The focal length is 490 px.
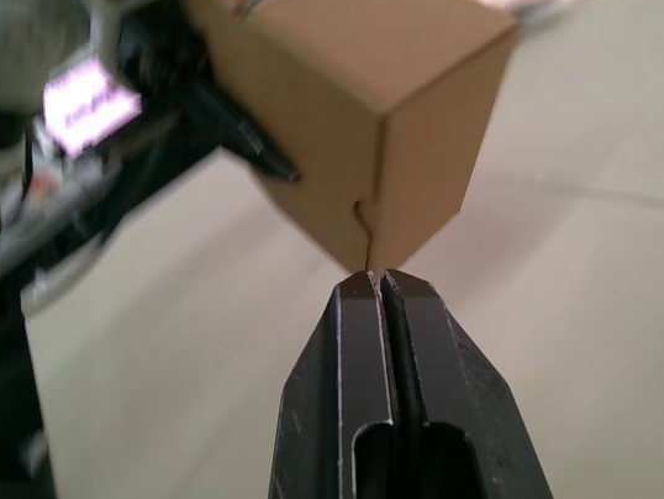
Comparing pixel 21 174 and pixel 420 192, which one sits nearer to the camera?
pixel 420 192

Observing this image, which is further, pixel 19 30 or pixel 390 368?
pixel 19 30

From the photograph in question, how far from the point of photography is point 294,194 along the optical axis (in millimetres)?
204

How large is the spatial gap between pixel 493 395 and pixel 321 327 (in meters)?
0.027

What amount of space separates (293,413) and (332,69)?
0.111 metres

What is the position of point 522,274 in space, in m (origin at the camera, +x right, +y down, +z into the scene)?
(0.115, 0.015, 0.288)

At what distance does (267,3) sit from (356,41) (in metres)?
0.036

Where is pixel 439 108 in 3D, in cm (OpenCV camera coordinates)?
(3.4, -4.4, 15.1)

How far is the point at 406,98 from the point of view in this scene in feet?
0.448

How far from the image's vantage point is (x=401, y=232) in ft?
0.614

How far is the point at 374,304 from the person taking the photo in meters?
0.075

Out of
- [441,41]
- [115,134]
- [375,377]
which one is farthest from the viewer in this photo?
[115,134]

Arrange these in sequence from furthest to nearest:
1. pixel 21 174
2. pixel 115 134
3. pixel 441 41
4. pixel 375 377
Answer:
pixel 21 174 → pixel 115 134 → pixel 441 41 → pixel 375 377

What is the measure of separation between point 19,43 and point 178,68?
9.4cm

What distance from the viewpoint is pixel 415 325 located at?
0.070 meters

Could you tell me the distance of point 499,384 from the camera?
6.5cm

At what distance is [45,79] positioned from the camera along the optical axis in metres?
0.253

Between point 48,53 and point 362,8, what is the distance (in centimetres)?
17.4

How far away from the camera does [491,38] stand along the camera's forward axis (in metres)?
0.150

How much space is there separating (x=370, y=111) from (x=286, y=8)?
0.055 m

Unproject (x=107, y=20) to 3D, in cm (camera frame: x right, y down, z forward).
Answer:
(-9.2, -9.4, 19.8)

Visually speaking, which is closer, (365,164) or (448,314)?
(448,314)

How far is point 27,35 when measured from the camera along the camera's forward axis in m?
0.233
